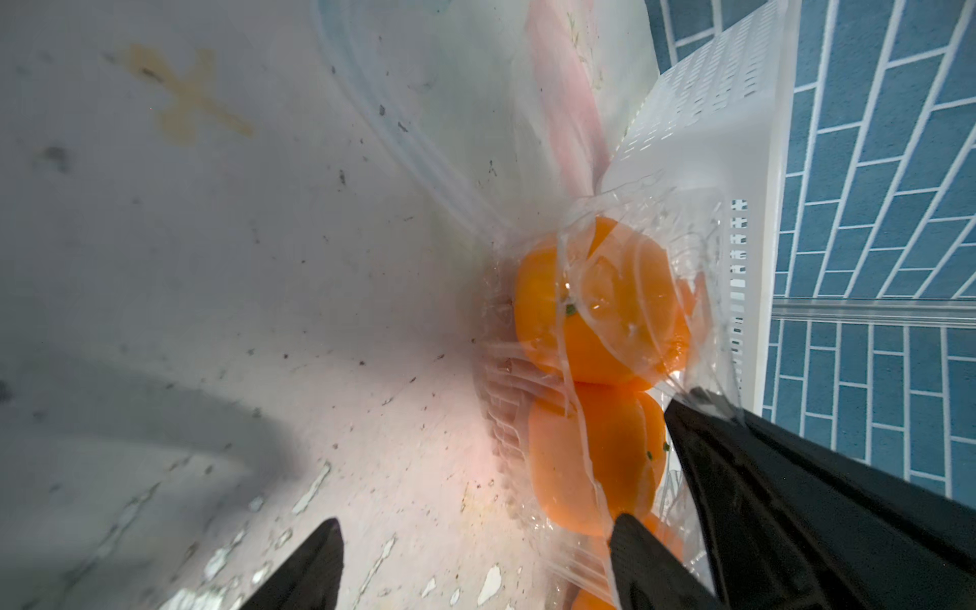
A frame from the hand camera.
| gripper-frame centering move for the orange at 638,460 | 0.066 m right and 0.022 m down |
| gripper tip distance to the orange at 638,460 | 0.080 m |
